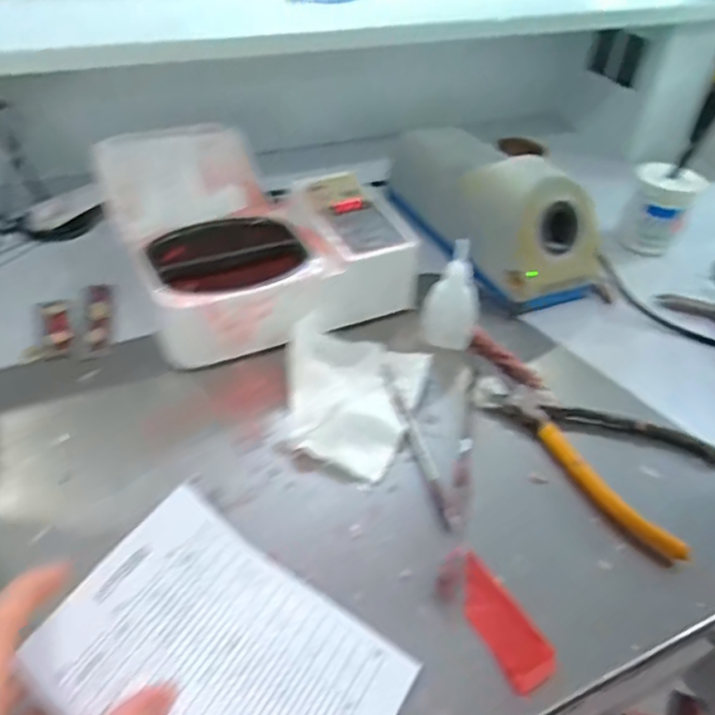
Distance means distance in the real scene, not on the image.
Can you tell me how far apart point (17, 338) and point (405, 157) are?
0.371 m

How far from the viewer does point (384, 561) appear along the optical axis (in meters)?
0.341

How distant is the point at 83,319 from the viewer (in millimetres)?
472

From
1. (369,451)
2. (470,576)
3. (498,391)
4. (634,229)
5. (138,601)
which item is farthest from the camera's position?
(634,229)

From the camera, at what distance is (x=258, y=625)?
0.983 ft

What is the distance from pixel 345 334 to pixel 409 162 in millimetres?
215

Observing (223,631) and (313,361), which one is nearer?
(223,631)

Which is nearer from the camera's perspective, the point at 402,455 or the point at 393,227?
the point at 402,455

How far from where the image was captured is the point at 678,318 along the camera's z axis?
0.531 m

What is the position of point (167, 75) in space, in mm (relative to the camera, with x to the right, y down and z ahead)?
(-206, -306, 706)

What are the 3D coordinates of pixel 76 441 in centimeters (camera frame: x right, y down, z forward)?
(-16.9, 5.0, 39.3)

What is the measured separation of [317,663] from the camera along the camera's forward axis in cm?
29.3

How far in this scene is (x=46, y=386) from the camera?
0.428 meters

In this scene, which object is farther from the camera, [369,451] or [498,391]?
[498,391]

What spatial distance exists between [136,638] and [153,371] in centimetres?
19.6

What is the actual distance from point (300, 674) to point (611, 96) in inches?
29.23

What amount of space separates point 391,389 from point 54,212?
343 mm

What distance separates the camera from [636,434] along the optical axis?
0.421m

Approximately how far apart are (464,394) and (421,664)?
7.43 inches

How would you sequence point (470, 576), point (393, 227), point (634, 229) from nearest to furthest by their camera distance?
point (470, 576) < point (393, 227) < point (634, 229)

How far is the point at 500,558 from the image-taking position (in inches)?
14.07

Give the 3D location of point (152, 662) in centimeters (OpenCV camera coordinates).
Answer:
(-8.7, 13.0, 27.7)

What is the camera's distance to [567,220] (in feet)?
1.653
